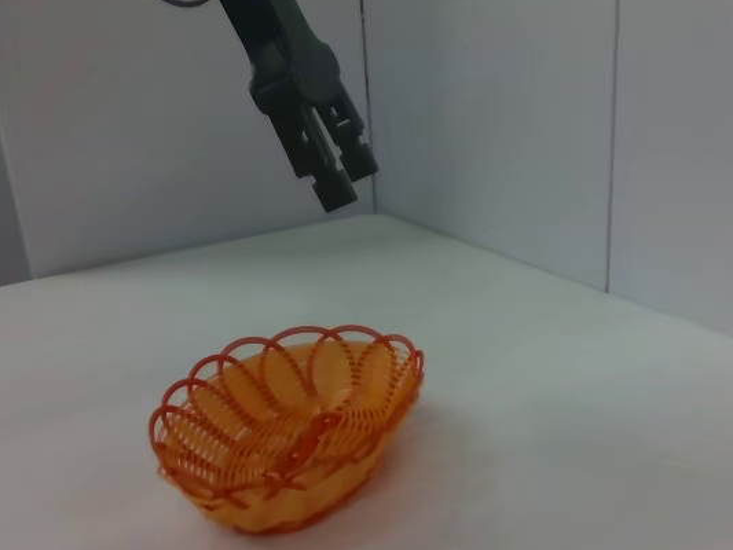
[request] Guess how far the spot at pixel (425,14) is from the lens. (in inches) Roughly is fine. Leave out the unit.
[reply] 32
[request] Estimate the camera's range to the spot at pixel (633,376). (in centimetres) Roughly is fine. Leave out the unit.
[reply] 53
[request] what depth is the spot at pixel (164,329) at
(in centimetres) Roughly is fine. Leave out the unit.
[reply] 68
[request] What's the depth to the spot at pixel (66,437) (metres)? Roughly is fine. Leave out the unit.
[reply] 0.52
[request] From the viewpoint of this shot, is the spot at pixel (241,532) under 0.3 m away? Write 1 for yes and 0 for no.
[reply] 0
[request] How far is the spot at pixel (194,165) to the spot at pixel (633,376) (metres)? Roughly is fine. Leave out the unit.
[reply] 0.54
